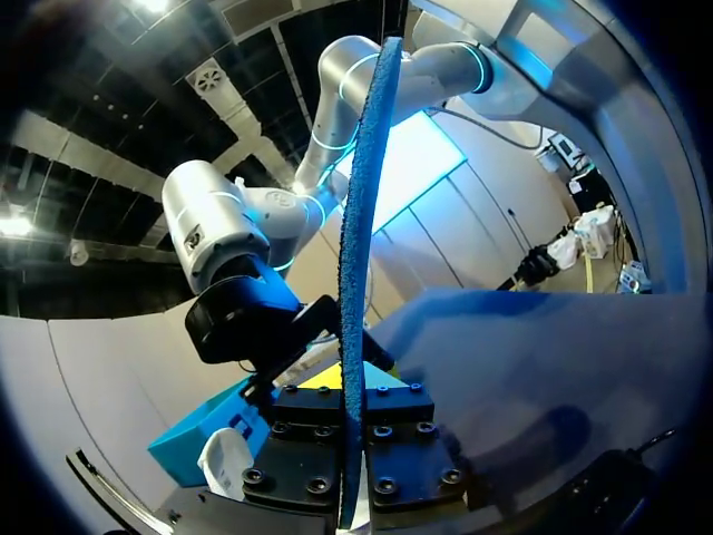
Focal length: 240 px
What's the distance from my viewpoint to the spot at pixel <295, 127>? 379.4 centimeters.
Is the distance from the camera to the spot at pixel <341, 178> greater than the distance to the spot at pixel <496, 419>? Yes.
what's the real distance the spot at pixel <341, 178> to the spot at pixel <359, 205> 64.4 centimeters.
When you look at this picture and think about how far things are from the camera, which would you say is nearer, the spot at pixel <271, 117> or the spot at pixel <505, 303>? The spot at pixel <505, 303>.
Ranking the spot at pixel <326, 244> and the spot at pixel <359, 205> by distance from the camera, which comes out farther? The spot at pixel <326, 244>.
